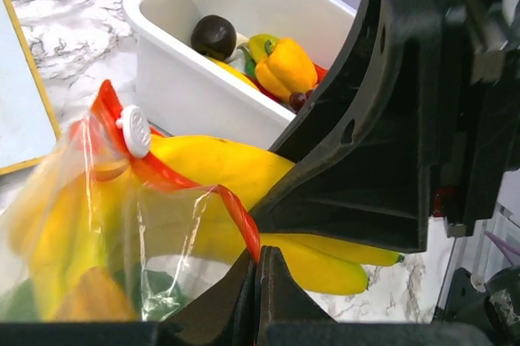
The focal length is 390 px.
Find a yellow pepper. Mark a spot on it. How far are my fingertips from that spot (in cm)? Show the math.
Where the fingertips would meet: pixel (259, 254), depth ~ 14.9 cm
Yellow pepper: pixel (287, 75), depth ~ 53.9 cm
Ahead = object depth - fingertip depth = 53.9 - 14.9 = 39.0 cm
Right of the fingertips ~ 1.9 cm
Down from the fingertips ~ -20.3 cm
Total distance = sqrt(ahead**2 + right**2 + down**2) = sqrt(39.0**2 + 1.9**2 + (-20.3)**2) = 44.0 cm
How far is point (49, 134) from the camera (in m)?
0.378
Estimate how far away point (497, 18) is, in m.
0.090
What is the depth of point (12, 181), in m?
0.380
